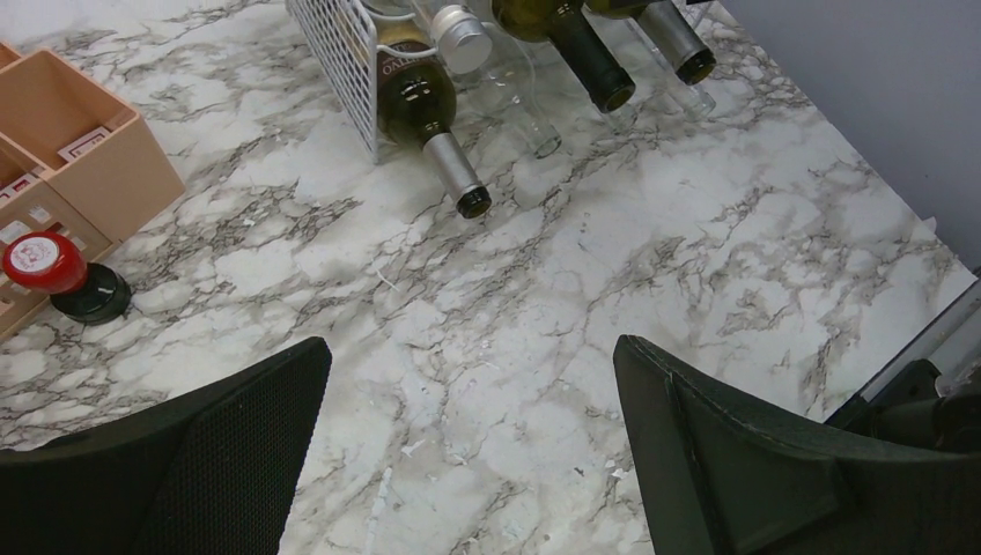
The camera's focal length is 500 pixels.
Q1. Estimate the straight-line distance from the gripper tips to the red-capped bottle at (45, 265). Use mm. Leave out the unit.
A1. 295

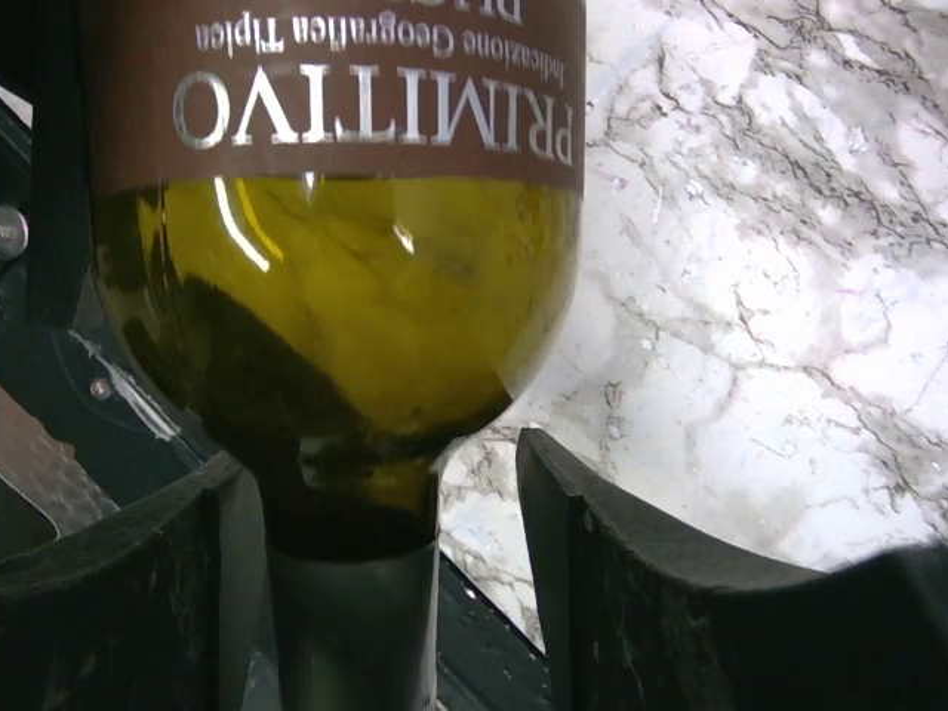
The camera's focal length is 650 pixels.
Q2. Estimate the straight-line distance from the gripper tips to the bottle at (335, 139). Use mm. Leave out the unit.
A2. 83

